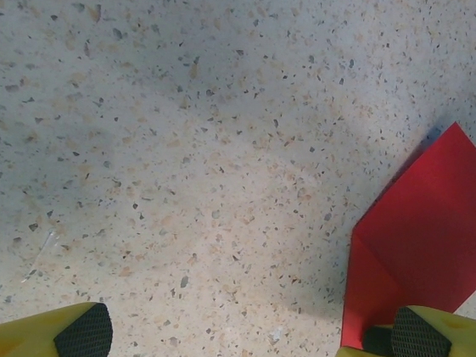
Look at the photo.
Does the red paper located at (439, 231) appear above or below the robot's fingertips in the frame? Above.
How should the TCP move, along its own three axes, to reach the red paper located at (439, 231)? Right 0.125m, down 0.045m, forward 0.119m.
